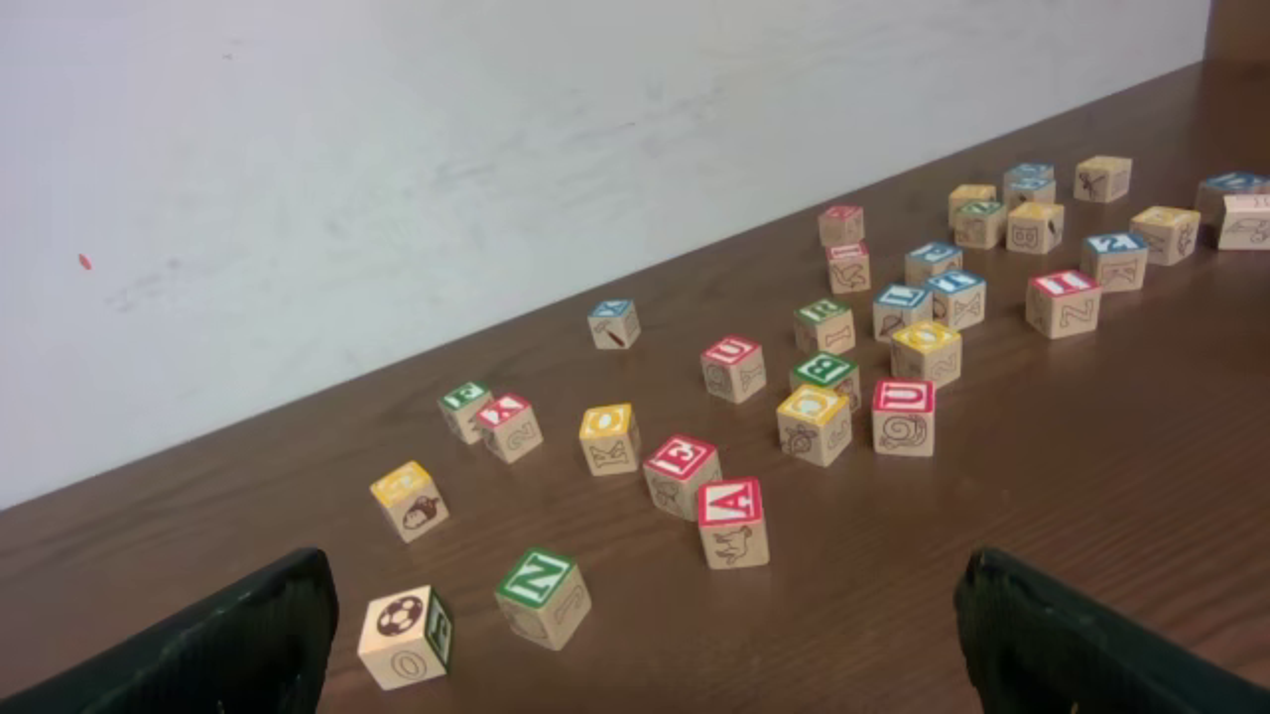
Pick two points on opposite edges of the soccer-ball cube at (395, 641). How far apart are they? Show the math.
Actual size ≈ 4.2 cm
Opposite edges: (357, 652), (450, 626)
Size in the image = √((450 - 357)² + (652 - 626)²) = 97 px
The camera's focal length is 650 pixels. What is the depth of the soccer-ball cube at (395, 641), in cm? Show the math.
Depth = focal length · actual size / size in the image = 650 · 4.2 / 97 = 28.1 cm
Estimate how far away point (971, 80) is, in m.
0.722
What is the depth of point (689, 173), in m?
0.642
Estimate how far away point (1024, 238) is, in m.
0.503
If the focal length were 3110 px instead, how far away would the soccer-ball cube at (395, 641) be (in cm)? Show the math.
Depth = focal length · actual size / size in the image = 3110 · 4.2 / 97 = 134.7 cm
